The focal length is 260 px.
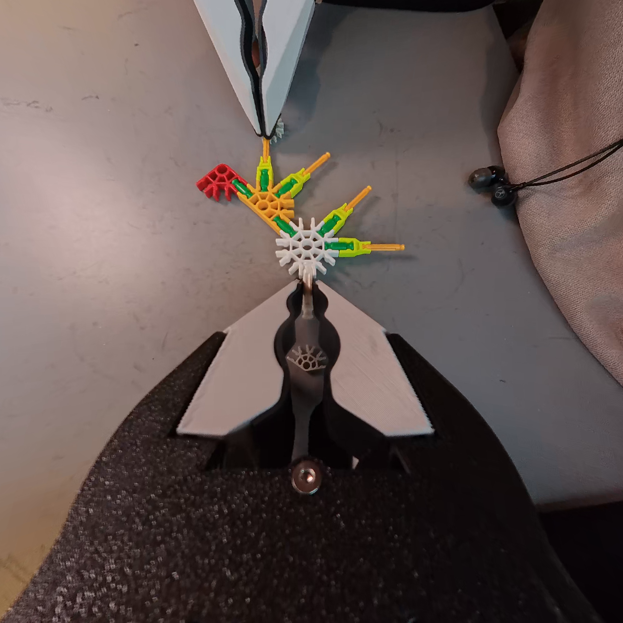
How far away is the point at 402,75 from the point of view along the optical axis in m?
0.20

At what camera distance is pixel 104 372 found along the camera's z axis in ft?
0.47

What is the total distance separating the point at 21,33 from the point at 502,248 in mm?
377

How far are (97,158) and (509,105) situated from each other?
0.28 meters

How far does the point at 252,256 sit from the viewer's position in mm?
162

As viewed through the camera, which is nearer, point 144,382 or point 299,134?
point 144,382

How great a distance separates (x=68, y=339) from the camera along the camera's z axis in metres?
0.15

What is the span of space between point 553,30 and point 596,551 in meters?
0.28

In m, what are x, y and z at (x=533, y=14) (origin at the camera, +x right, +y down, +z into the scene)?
(0.182, -0.243, 0.214)

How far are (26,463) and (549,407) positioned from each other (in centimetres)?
27.8

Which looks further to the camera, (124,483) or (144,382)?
(144,382)

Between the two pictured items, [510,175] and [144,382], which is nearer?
[144,382]

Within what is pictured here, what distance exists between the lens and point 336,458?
137 millimetres

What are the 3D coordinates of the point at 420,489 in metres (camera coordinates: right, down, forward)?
(0.021, 0.034, 0.050)

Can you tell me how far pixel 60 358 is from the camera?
14.5 cm

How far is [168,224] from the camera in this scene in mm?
165

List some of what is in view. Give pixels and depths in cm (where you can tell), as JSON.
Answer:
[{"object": "grey rod", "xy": [307, 298]}, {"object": "red corner connector", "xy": [219, 182], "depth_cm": 16.9}, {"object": "orange half-round connector", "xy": [271, 204], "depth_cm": 16.2}, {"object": "grey table", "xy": [101, 236], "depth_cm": 16.1}, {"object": "grey connector", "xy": [306, 362], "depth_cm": 14.8}, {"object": "white snowflake connector", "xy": [306, 248], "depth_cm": 16.1}]

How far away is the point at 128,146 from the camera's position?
6.93 inches
